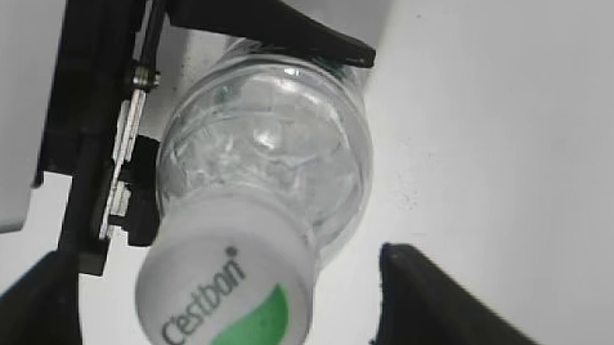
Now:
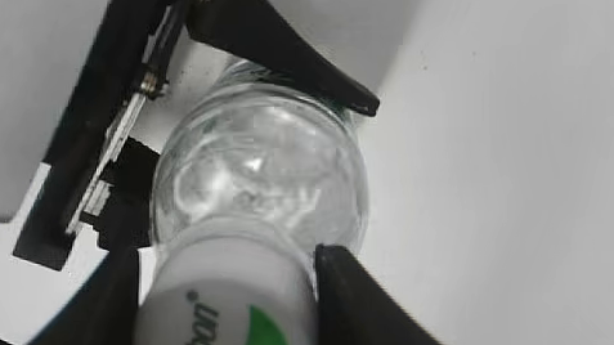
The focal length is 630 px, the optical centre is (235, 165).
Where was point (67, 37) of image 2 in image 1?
[35, 41]
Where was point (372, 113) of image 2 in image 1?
[369, 65]
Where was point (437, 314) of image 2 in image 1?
[482, 259]
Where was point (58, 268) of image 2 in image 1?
[99, 273]
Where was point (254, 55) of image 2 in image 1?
[239, 30]
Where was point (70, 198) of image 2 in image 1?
[95, 204]
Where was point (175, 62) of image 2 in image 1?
[171, 55]
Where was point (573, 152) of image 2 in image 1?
[590, 69]
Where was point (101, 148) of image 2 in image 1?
[112, 150]
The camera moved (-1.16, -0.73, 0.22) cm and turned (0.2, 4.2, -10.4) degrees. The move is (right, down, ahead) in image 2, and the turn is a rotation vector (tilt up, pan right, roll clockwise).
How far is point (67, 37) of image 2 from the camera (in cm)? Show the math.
In image 1: (35, 41)
Lens distortion: small
Corrected for the turn = (35, 41) rotated by (-0.2, -4.2, 10.4) degrees = (10, 1)
Parallax in x = 10 - 67 = -57 px
Pixels from centre = 10 - 235 = -225 px
Depth = (focal length × move right - pixels from centre × move ahead) / parallax = (630 × (-1.16) - (-225) × 0.22) / (-57) = (-730.8 - (-49.5)) / (-57) = -681.3 / (-57) = 12.0 cm
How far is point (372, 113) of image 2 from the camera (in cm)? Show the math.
In image 1: (369, 65)
Lens distortion: small
Corrected for the turn = (369, 65) rotated by (-0.2, -4.2, 10.4) degrees = (337, 90)
Parallax in x = 337 - 372 = -35 px
Pixels from centre = 337 - 235 = 102 px
Depth = (focal length × move right - pixels from centre × move ahead) / parallax = (630 × (-1.16) - 102 × 0.22) / (-35) = (-730.8 - 22.44) / (-35) = -753.24 / (-35) = 21.5 cm
